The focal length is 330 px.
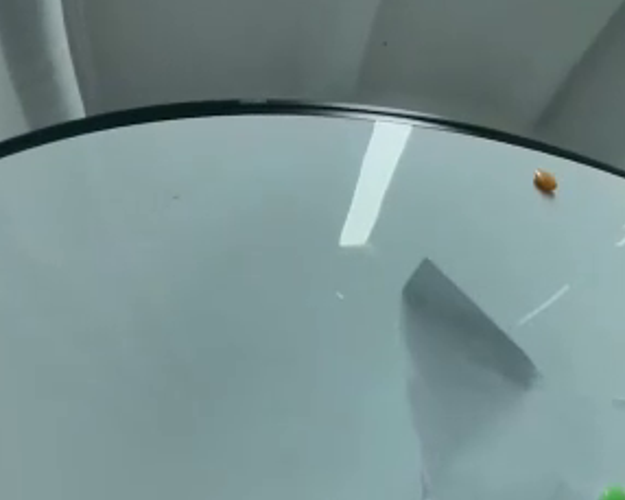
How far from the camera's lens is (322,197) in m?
0.238

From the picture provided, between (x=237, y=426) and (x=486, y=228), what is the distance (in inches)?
8.84

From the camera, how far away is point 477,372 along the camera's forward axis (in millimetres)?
161

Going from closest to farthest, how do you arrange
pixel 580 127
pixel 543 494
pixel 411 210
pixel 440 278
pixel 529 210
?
pixel 543 494
pixel 440 278
pixel 411 210
pixel 529 210
pixel 580 127

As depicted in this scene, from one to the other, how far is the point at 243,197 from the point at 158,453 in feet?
0.508

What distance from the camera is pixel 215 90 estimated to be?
6.238ft

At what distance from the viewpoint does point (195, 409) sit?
0.468 feet

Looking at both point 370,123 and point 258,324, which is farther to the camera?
point 370,123

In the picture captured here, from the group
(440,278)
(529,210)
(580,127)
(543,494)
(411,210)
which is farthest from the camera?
(580,127)

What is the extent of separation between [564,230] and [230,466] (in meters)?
0.337

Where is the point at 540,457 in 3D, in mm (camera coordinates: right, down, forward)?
(123, 112, 127)

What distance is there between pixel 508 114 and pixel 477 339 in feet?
9.468

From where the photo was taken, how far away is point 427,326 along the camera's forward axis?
0.179m

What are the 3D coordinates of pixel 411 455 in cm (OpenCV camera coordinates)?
(4.2, 9.6, 13.0)

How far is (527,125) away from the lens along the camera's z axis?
2.492 metres

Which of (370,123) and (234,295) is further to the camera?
(370,123)

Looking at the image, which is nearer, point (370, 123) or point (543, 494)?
point (543, 494)

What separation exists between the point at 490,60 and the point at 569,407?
2.590 meters

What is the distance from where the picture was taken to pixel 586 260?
245 millimetres

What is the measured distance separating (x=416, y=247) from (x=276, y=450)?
0.152m

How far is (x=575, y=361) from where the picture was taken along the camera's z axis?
0.563ft

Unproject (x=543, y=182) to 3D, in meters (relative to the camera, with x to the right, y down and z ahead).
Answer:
(0.232, -0.088, 0.305)

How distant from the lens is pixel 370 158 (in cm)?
27.6
